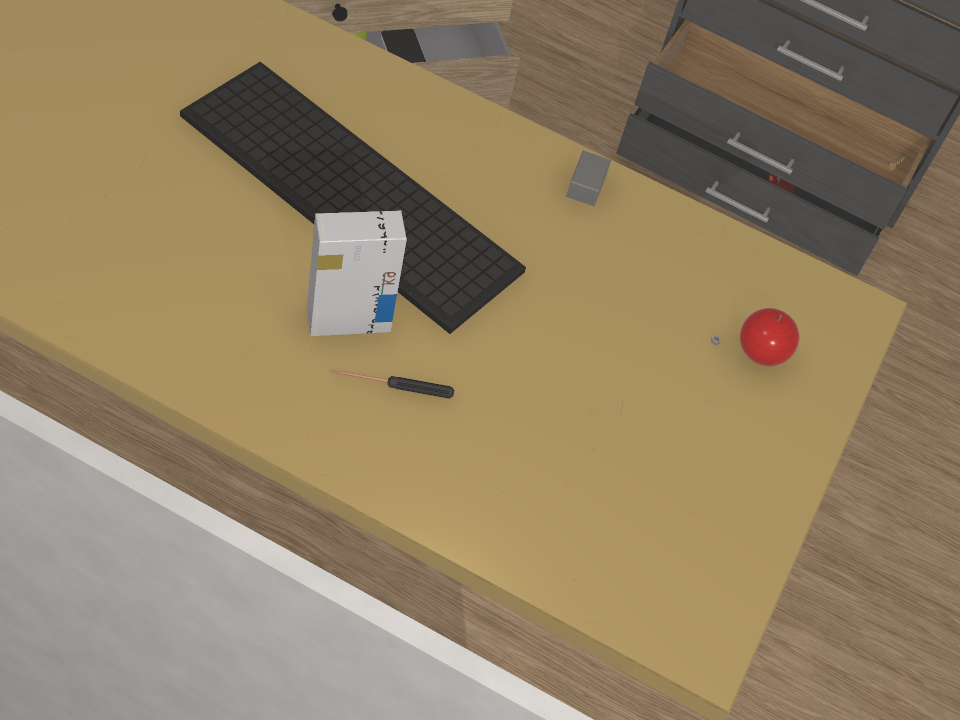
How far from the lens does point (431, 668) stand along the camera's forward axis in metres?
1.169

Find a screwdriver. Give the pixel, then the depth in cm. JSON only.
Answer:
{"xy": [409, 385], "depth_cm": 153.1}

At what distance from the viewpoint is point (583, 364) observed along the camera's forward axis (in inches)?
62.91

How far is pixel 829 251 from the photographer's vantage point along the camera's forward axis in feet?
9.497

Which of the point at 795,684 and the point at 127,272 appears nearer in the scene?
the point at 127,272

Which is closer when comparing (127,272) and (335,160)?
(127,272)

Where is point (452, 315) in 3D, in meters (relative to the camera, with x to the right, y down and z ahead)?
(-0.030, -0.049, 1.589)

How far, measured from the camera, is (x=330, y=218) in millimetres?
1454

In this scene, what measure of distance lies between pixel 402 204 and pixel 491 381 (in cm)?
25.0

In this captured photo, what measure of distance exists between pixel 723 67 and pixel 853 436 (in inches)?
33.09

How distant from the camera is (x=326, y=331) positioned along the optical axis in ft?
5.119

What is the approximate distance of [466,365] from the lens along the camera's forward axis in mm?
1573

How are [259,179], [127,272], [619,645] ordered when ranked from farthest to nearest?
[259,179] > [127,272] > [619,645]

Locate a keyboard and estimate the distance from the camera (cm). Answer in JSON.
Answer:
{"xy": [353, 181], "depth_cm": 168.0}

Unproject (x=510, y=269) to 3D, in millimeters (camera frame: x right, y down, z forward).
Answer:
(35, -103, 1642)

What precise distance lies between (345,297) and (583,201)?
0.366 m

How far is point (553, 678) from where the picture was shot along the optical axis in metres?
2.315

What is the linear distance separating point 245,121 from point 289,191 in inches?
4.69

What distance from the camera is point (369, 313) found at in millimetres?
1547
